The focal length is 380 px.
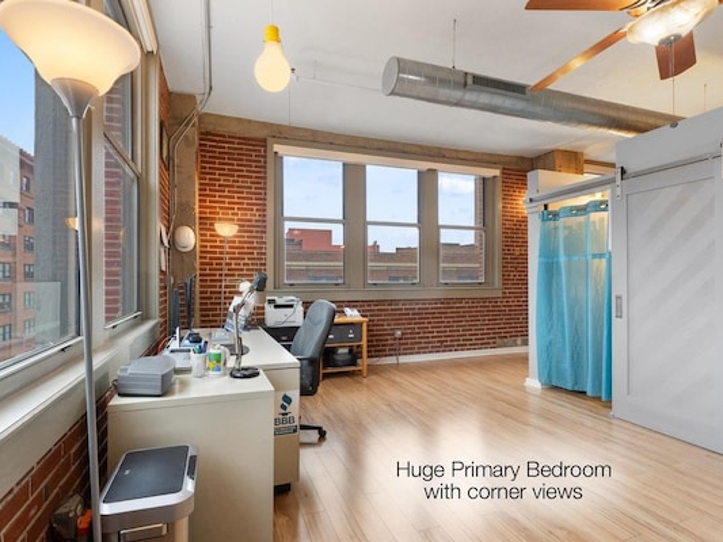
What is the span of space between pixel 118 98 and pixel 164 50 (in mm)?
1024

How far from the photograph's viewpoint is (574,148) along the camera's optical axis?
227 inches

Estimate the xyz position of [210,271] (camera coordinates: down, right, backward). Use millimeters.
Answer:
(10, -1797, -4341)

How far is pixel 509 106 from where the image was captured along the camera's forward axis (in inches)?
133

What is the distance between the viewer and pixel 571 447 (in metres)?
2.71

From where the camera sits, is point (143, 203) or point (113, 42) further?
point (143, 203)

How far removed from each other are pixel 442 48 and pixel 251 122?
7.96 ft

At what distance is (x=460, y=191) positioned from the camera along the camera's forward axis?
5.90 meters

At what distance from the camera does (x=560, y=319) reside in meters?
4.05

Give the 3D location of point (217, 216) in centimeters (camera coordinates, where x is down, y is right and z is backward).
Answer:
(-65, -173, -438)

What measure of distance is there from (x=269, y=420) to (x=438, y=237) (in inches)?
176

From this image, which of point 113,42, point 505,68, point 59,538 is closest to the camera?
point 113,42

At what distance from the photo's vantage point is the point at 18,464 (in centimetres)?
86

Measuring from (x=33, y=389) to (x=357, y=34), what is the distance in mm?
3001

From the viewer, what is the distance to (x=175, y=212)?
3.70 metres

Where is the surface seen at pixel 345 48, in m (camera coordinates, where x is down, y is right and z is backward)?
(-1.81, -0.14, -3.09)

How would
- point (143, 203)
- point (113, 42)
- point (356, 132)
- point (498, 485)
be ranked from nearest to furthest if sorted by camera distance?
point (113, 42)
point (498, 485)
point (143, 203)
point (356, 132)

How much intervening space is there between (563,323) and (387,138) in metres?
3.14

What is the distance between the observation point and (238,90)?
377cm

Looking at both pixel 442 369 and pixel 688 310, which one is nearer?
pixel 688 310

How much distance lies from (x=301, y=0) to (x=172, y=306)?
271 cm

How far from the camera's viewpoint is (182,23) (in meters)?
2.69
